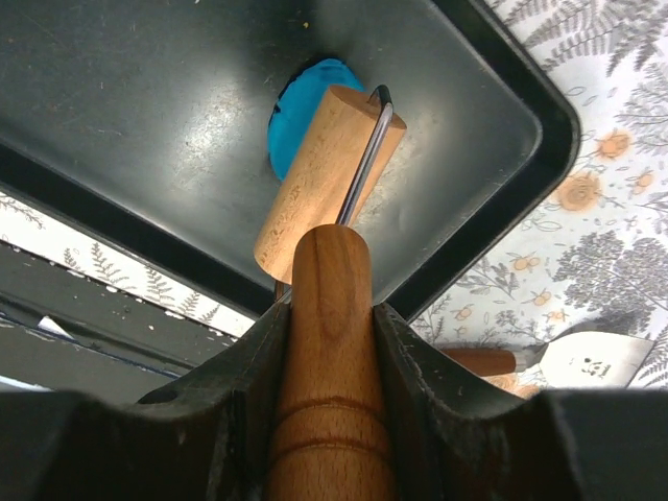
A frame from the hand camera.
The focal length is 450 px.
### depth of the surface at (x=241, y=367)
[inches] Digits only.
3.5

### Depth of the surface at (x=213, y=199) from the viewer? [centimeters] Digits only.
29.8

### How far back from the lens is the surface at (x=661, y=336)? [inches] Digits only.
16.9

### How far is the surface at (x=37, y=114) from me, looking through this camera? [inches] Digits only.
10.1

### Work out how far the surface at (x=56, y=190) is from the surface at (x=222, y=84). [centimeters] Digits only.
12.0

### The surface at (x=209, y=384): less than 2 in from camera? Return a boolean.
false

